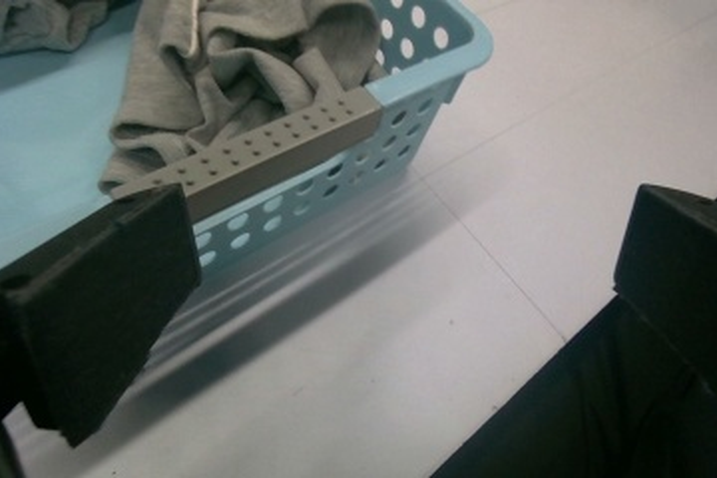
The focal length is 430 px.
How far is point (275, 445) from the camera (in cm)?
15.7
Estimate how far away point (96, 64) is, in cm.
22.3
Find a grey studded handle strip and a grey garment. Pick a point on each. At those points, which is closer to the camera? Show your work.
Grey studded handle strip: pixel (243, 164), depth ≈ 11.3 cm
Grey garment: pixel (238, 60), depth ≈ 18.4 cm
Comparison: 11.3 < 18.4
Closer to the camera: grey studded handle strip
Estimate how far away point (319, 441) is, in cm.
16.0
